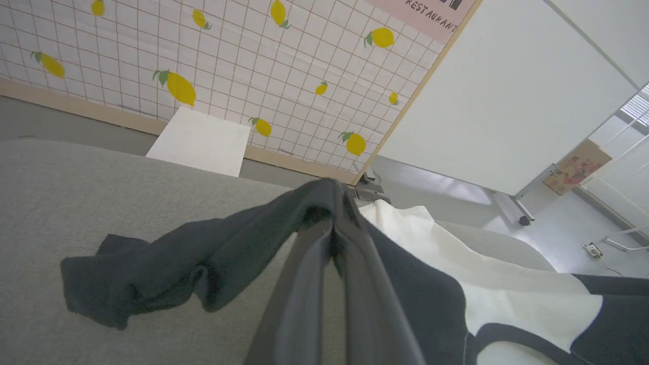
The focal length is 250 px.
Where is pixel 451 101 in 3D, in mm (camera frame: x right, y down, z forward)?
(552, -305, 1061)

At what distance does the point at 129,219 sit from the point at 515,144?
1.585 m

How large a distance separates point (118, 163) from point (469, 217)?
1.538m

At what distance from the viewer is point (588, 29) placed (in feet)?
2.881

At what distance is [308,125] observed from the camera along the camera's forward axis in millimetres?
863

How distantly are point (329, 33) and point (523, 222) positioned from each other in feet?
5.558

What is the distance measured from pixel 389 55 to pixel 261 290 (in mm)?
710

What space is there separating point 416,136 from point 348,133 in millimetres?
441

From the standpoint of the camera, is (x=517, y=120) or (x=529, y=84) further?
(x=517, y=120)

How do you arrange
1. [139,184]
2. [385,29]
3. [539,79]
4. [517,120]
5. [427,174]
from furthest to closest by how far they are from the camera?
[427,174] → [517,120] → [539,79] → [385,29] → [139,184]

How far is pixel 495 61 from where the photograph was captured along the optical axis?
0.951m

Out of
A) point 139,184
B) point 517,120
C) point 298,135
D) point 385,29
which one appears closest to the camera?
point 139,184

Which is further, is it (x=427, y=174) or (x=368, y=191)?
(x=427, y=174)

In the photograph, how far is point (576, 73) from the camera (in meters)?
1.010

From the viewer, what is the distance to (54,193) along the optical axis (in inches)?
10.06

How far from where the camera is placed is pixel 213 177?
1.188 feet

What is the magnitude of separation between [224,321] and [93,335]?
0.101 m

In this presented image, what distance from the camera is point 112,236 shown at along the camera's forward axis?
24.3 centimetres

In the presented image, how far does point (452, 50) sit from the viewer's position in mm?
908

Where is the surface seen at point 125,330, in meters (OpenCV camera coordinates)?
(-0.163, 0.131, 0.196)

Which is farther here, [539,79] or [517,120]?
[517,120]

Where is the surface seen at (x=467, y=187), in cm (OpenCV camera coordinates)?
(93.0, 10.0, 158.4)

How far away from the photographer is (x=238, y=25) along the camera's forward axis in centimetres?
63.9
